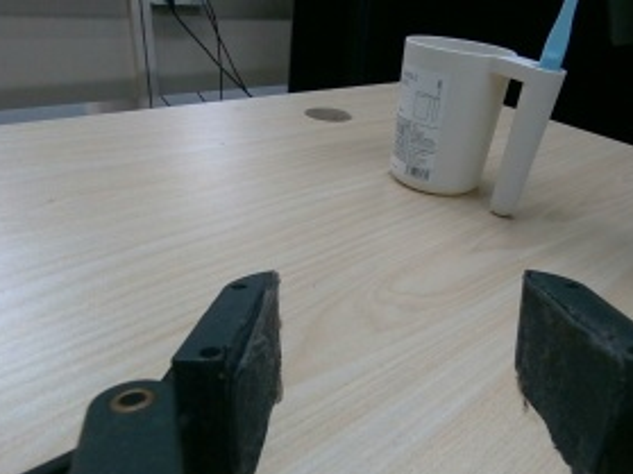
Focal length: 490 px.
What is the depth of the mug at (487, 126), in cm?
32.1
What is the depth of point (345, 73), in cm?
139.5
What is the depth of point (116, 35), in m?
1.352
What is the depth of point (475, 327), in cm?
23.0
